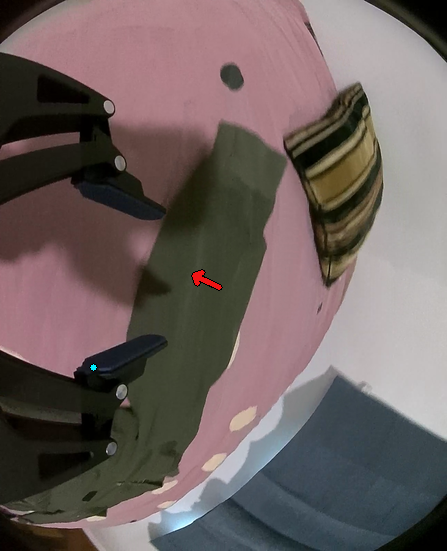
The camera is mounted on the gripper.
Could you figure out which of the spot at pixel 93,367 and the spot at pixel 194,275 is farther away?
spot at pixel 194,275
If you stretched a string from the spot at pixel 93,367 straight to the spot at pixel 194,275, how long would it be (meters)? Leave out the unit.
0.140
